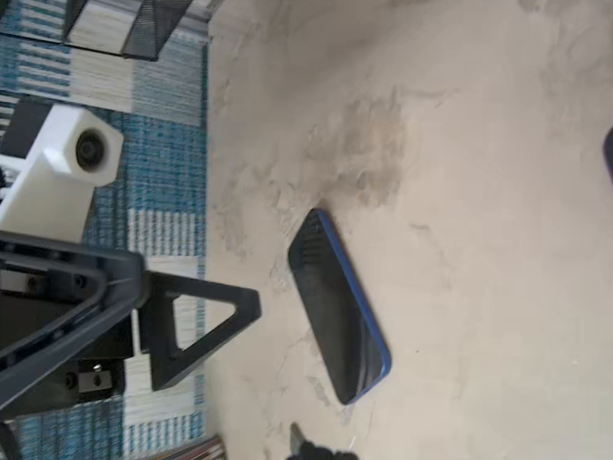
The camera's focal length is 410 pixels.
### how big is the blue-edged black phone lengthwise
That's around 0.149 metres.

### From where this photo was taken, how far away is the blue-edged black phone?
The depth is 0.330 metres.

